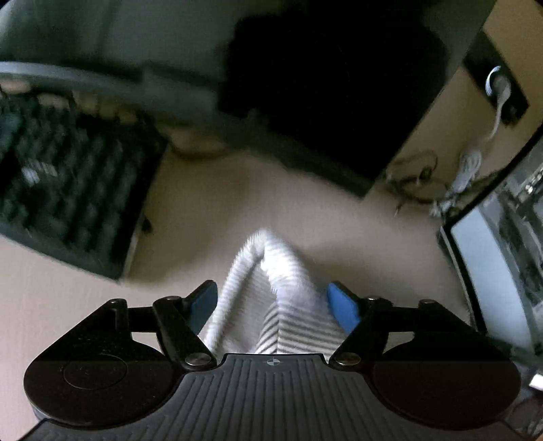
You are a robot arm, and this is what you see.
Input: Work out how far the point at [351, 199] is from the camera's viewpoint.
[A] 179 mm
[B] 375 mm
Output: B
Input: Work out how far the desk @ [210, 210] is from the camera's viewpoint.
[A] 243 mm
[B] 158 mm
Output: A
Input: Work out how far the point at [78, 274] is from the camera's viewpoint.
[A] 144 mm
[B] 284 mm
Output: A
Input: Work out how far the point at [402, 226] is from the camera's viewpoint.
[A] 240 mm
[B] 695 mm
[C] 409 mm
Output: C
Input: Work out how far the point at [221, 20] is from the camera's viewpoint.
[A] 82 mm
[B] 179 mm
[C] 121 mm
[D] 55 mm
Output: C
Input: Work out how far the point at [192, 253] is from the camera's viewpoint.
[A] 111 mm
[B] 33 mm
[C] 206 mm
[D] 60 mm
Output: C
Input: Of the point at [69, 203] and the point at [469, 245], which is a longer way from the camera?
[A] the point at [469, 245]
[B] the point at [69, 203]
Output: A
